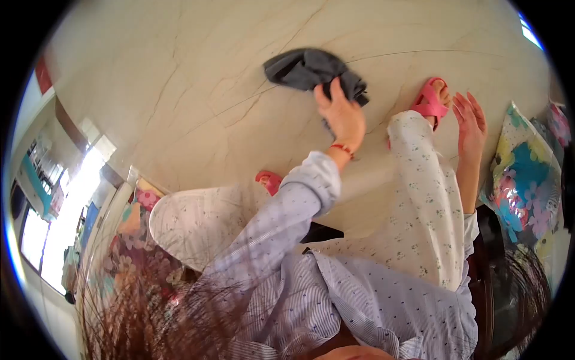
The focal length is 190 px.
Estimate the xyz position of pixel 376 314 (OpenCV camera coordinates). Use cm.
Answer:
(9.8, 14.6, 16.0)

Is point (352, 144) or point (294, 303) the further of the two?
point (352, 144)

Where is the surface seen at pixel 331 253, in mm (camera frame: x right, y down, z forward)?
(92, 149, 398)

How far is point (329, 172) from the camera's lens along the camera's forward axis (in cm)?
29.7

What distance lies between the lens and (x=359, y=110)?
32.4 cm

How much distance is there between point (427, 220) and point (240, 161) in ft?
1.751

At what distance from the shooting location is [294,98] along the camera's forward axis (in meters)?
0.386

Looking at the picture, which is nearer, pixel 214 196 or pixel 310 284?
pixel 310 284

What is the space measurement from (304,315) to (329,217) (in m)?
0.729

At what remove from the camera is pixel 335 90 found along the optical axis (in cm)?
31.6

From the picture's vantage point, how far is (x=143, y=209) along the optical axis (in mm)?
651

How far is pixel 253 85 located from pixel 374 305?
461 millimetres

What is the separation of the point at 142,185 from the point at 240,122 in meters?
0.653

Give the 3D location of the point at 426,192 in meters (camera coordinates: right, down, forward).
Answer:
(0.200, 0.007, 0.222)

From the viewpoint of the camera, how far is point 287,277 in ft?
0.695

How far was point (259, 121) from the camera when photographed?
1.513ft

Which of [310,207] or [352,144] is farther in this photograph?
[352,144]

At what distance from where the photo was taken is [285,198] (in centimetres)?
28.0

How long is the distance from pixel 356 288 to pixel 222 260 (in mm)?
171

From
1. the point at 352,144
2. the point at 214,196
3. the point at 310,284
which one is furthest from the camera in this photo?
the point at 214,196

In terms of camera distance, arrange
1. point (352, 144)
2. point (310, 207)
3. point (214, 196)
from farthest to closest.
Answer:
point (214, 196), point (352, 144), point (310, 207)

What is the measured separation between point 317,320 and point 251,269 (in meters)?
0.101

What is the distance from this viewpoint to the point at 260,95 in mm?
394
